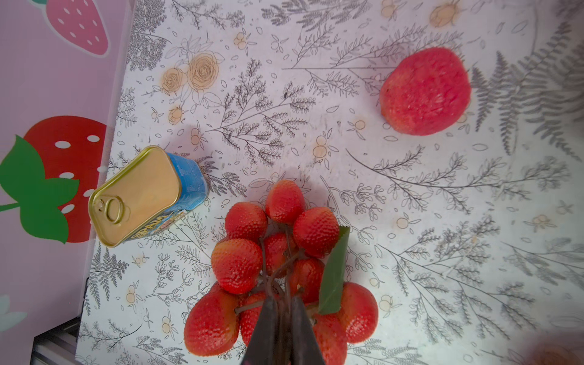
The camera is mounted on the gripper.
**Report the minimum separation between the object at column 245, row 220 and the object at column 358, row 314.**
3 in

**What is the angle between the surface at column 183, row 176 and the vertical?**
3°

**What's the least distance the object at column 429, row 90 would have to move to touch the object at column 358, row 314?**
4 in

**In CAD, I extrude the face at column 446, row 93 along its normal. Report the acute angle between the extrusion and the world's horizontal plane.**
77°

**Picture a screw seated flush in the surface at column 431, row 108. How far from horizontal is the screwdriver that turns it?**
57°

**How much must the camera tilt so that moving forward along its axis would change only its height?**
12°

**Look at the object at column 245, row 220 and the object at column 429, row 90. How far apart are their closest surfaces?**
5 in

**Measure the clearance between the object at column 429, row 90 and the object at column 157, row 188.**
7 in

